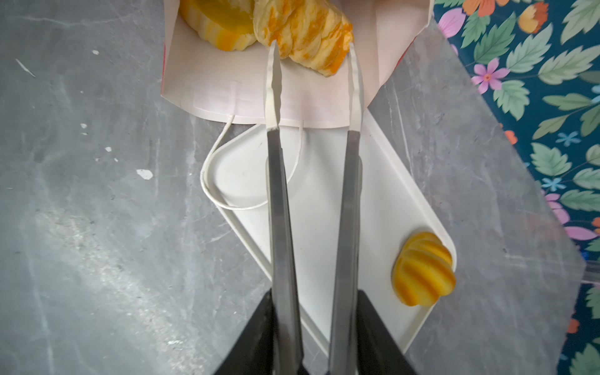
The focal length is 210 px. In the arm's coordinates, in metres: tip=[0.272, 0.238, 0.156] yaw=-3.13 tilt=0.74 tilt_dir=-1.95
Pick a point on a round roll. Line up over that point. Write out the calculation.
Round roll: at (217, 19)
Where the gripper would land: (311, 301)
Gap right in the image ≈ -0.064 m
Gap up in the image ≈ 0.215 m
Image right, in the arm's axes = (cos(yaw), sin(yaw)) = (cos(-3.13), sin(-3.13)) = (-1.000, -0.012)
Image up, in the arm's axes = (-sin(yaw), cos(yaw)) = (0.012, -1.000)
Move = gap right × image right + gap up × image up = -0.064 × (-1.000, -0.012) + 0.215 × (0.012, -1.000) = (0.067, -0.214) m
New position = tip + move = (0.272, 0.238) + (0.067, -0.214) = (0.339, 0.024) m
Distance to move = √(0.067² + (-0.214)²) = 0.224 m
Lined up before moving (within 0.02 m)? 0.224 ≥ 0.02, so no
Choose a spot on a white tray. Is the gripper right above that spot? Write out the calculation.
White tray: at (389, 194)
Where the gripper would land: (311, 301)
Gap right in the image ≈ 0.163 m
Gap up in the image ≈ 0.073 m
Image right, in the arm's axes = (cos(yaw), sin(yaw)) = (cos(-3.13), sin(-3.13)) = (-1.000, -0.012)
Image up, in the arm's axes = (-sin(yaw), cos(yaw)) = (0.012, -1.000)
Move = gap right × image right + gap up × image up = 0.163 × (-1.000, -0.012) + 0.073 × (0.012, -1.000) = (-0.162, -0.075) m
New position = tip + move = (0.272, 0.238) + (-0.162, -0.075) = (0.110, 0.163) m
Distance to move = √((-0.162)² + (-0.075)²) = 0.179 m
Lined up (within 0.02 m)? 0.179 ≥ 0.02, so no
